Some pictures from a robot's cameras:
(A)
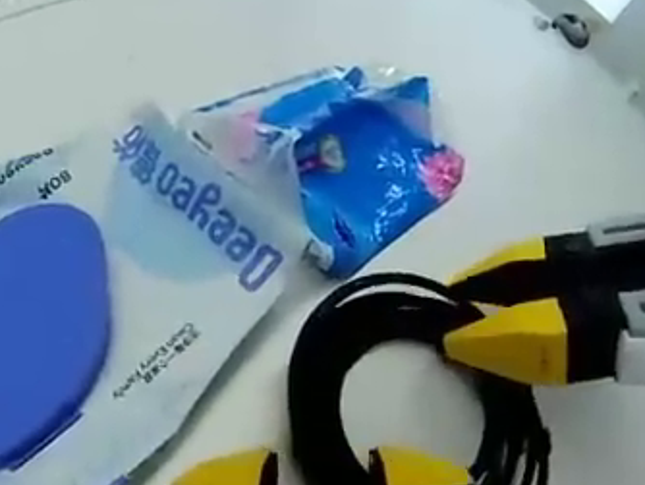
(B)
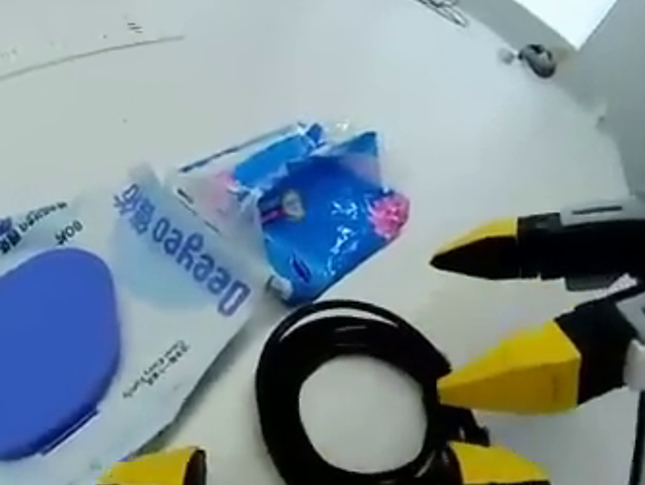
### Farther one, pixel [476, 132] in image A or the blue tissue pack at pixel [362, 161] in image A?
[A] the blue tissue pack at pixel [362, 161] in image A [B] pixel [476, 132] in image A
B

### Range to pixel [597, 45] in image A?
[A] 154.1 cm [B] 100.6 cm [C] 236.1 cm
A

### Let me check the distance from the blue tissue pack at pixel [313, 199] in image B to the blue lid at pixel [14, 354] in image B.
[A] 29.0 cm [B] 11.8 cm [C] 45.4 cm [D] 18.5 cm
D

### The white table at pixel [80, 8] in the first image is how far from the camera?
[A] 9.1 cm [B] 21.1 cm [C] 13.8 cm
B

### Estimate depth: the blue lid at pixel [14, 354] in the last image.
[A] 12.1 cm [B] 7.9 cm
A

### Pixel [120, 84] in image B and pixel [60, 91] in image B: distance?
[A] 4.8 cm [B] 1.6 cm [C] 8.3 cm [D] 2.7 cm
A

